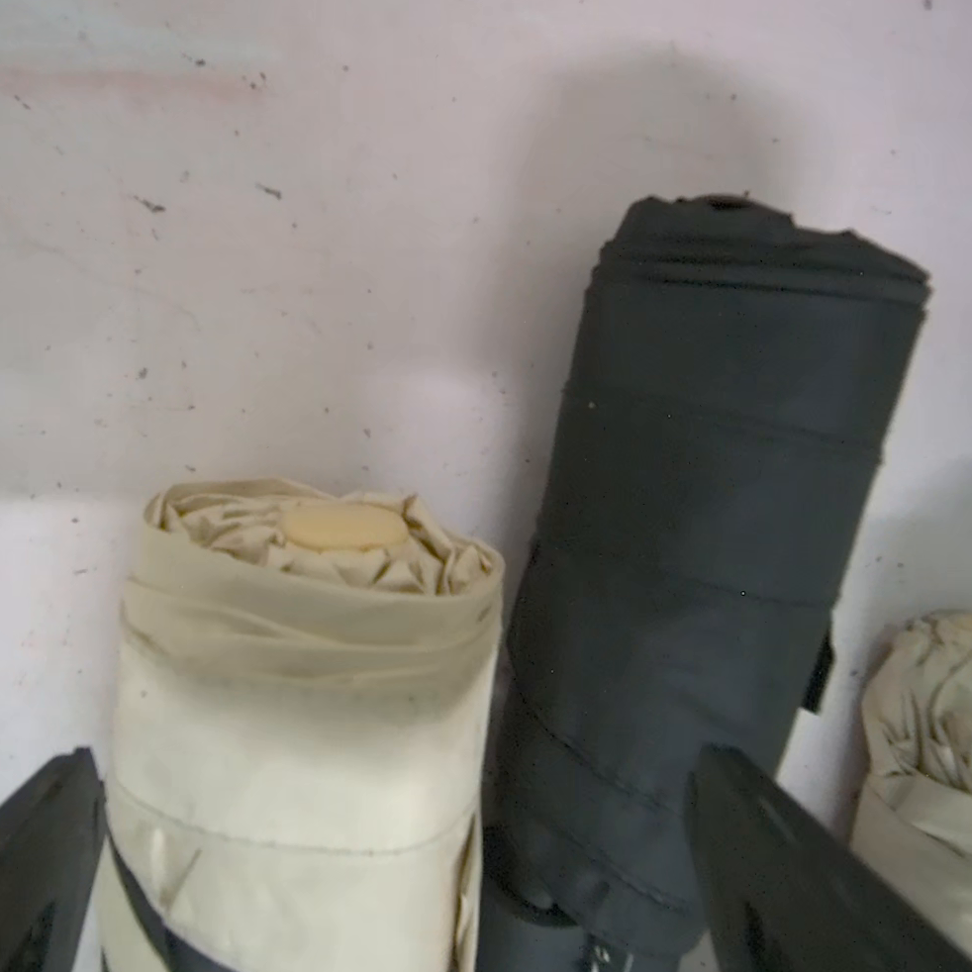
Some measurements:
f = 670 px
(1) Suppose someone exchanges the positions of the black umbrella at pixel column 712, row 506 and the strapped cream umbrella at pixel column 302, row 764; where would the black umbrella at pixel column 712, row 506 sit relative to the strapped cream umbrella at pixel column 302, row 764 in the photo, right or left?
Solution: left
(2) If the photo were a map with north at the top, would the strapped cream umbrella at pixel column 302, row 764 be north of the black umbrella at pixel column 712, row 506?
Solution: no
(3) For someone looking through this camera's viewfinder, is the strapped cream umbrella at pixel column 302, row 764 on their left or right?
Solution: left
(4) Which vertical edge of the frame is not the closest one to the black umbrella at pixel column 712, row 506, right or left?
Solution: left
